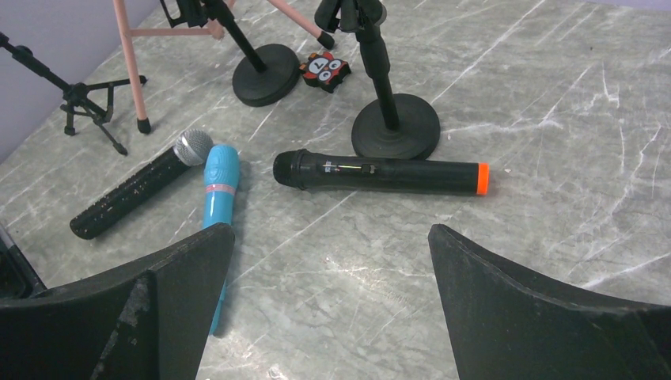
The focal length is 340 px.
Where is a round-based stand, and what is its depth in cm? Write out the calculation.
Position in the image: (408, 142)
Endpoints: (354, 124), (440, 128)
Apparent span = sqrt((440 - 354)^2 + (128 - 124)^2) = 86 px
Real span ≈ 10.7 cm
Depth = focal length * real span / apparent span = 340 * 10.7 / 86 = 42.3 cm
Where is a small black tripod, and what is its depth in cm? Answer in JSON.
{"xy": [75, 91], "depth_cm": 56.1}
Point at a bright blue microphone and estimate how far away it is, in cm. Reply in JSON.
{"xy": [222, 165], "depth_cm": 44.2}
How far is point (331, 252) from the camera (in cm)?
38.6
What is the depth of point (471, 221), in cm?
35.7
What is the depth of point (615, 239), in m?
0.311
